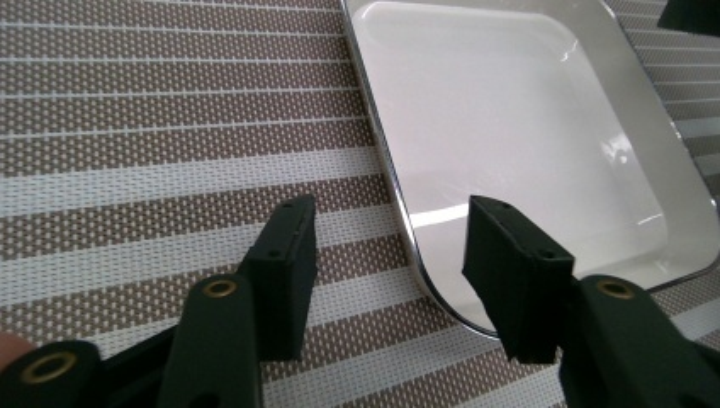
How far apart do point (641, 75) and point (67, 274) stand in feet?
0.80

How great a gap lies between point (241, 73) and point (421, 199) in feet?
0.25

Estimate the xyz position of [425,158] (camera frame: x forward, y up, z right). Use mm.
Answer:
(139, 17, 25)

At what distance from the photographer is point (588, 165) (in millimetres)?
171

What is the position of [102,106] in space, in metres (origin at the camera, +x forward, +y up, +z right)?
(0.111, 0.030, -0.078)

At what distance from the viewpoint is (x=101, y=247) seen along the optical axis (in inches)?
3.89

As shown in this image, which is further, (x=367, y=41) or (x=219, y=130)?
(x=367, y=41)

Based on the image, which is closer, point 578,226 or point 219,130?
point 219,130

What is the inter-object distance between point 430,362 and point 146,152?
109 millimetres

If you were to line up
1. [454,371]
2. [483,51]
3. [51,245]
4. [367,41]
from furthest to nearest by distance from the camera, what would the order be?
[483,51]
[367,41]
[454,371]
[51,245]

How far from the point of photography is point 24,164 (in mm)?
99

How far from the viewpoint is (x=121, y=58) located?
0.386 ft

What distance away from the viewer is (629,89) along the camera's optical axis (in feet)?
0.60

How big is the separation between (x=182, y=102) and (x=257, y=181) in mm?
35

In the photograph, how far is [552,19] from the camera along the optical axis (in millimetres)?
199

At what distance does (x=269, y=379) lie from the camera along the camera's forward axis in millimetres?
101

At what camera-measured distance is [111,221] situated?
0.10m

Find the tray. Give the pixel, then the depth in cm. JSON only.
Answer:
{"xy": [510, 128], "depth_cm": 16.2}
